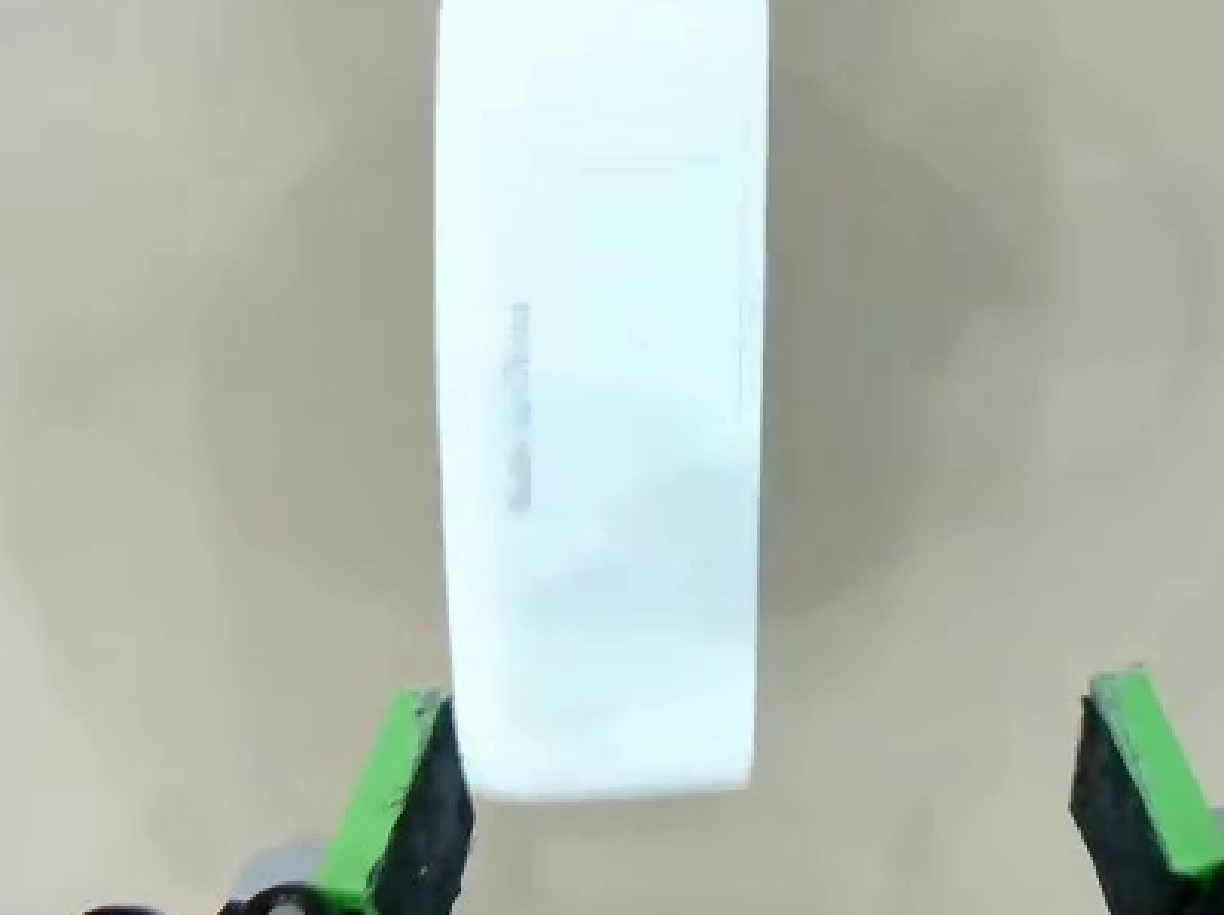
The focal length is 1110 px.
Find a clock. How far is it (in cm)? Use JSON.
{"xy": [599, 373], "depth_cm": 15.7}
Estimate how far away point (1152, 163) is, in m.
0.23
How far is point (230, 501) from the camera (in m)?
0.22
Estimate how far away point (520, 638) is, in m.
0.16
